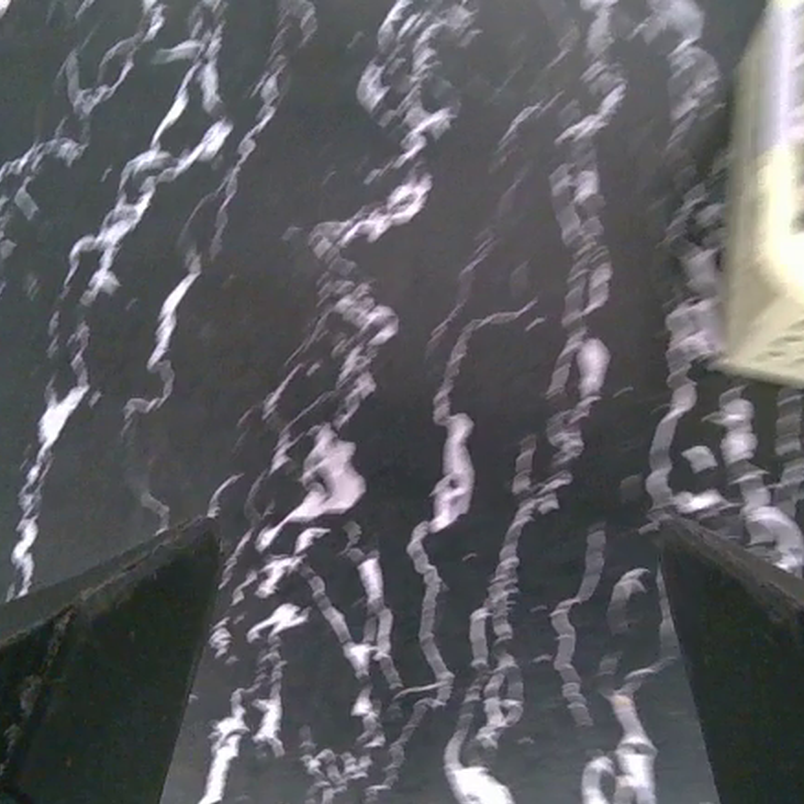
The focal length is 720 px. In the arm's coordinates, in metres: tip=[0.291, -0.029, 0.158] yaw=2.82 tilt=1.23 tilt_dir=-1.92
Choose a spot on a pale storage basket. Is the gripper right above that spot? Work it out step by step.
Pale storage basket: pixel (801, 331)
Going straight down, the gripper lands at: (420, 624)
Gap right in the image: about 0.149 m
Gap up in the image: about 0.109 m
Image right, in the arm's axes = (cos(yaw), sin(yaw)) = (cos(2.82), sin(2.82)) = (-0.949, 0.316)
Image up, in the arm's axes = (-sin(yaw), cos(yaw)) = (-0.316, -0.949)
Move = gap right * image right + gap up * image up = 0.149 * (-0.949, 0.316) + 0.109 * (-0.316, -0.949) = (-0.176, -0.056) m
New position = tip + move = (0.291, -0.029) + (-0.176, -0.056) = (0.115, -0.085) m
Length of the move = sqrt((-0.176)^2 + (-0.056)^2) = 0.185 m
Lined up (within 0.02 m)? 0.185 >= 0.02, so no
